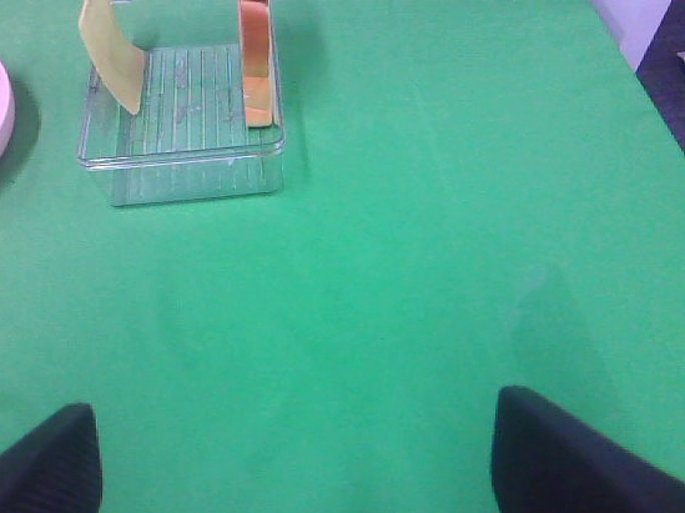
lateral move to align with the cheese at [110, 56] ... left by 0.123 metres
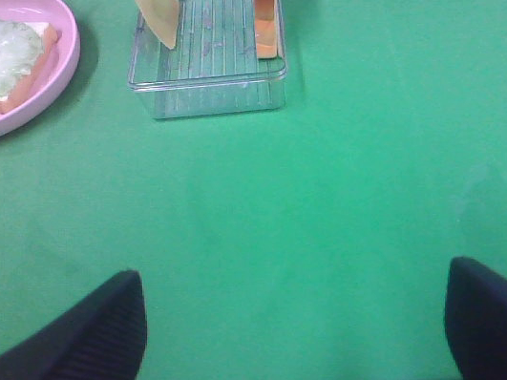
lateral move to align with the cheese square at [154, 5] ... left by 0.123 metres
